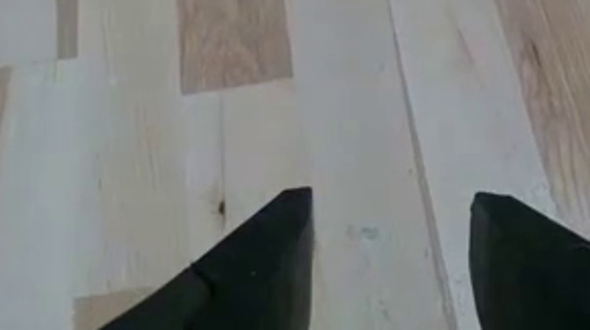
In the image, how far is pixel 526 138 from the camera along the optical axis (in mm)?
245

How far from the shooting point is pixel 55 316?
0.244 meters

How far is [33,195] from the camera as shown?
0.260 metres

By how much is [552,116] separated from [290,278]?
0.195m

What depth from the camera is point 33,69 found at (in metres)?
0.279

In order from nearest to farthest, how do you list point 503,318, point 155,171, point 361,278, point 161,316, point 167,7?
point 161,316
point 503,318
point 361,278
point 155,171
point 167,7

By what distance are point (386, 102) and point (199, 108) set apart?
0.074m

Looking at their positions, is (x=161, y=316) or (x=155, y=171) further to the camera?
(x=155, y=171)

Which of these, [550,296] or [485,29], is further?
[485,29]

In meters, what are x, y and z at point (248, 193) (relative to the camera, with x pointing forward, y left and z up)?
(0.251, 0.017, -0.010)

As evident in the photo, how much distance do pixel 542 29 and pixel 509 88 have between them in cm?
3.1

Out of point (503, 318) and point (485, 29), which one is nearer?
point (503, 318)

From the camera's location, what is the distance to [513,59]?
0.256 metres

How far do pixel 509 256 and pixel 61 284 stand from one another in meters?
0.199

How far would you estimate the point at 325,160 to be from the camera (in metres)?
0.252

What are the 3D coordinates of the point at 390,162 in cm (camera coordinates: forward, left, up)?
(24.9, -3.6, 0.1)

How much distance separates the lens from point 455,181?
0.243 m

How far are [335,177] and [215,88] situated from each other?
0.062 metres

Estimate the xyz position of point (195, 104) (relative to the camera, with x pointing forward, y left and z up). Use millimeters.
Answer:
(265, 39, 25)

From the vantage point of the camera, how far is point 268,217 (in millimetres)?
94

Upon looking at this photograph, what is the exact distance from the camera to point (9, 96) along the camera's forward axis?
276 mm

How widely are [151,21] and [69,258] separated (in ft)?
0.336

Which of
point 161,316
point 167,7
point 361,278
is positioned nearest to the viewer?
point 161,316
